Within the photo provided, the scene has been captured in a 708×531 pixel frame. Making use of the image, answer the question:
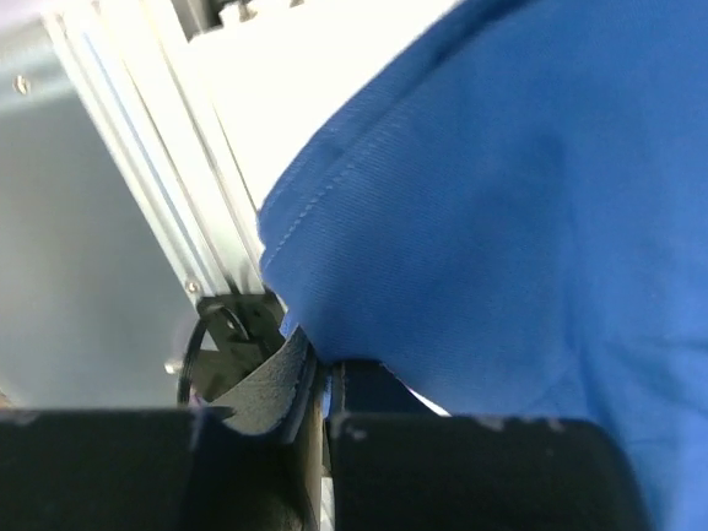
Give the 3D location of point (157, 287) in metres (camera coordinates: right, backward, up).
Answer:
(-0.150, -0.367, -0.017)

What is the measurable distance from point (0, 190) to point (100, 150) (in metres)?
0.131

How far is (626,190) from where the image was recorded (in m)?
0.181

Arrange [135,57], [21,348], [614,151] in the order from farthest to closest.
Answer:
[21,348]
[135,57]
[614,151]

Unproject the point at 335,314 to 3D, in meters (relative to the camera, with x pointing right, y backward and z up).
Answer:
(-0.005, -0.120, -0.012)

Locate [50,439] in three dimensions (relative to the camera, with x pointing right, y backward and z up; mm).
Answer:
(-21, -33, -12)

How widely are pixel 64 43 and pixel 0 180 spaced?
0.155 meters

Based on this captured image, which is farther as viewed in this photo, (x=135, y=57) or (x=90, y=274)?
(x=90, y=274)

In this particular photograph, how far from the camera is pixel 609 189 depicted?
18.0 cm

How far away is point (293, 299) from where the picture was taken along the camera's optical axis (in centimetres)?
11.8

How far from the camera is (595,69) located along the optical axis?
15.6cm

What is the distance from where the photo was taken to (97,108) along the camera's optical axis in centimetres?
28.7

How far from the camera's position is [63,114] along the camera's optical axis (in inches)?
11.81

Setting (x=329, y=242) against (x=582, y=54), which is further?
(x=582, y=54)

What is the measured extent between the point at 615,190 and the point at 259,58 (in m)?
0.168

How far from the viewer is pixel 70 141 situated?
1.022 ft

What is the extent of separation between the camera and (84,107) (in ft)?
0.951

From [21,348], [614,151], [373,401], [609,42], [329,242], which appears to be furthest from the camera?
[21,348]

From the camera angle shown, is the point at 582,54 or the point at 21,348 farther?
the point at 21,348

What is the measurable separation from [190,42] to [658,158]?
216 millimetres

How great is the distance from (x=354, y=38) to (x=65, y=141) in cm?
21.7

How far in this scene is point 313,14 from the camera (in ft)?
0.684

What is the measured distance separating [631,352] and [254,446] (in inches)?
8.50
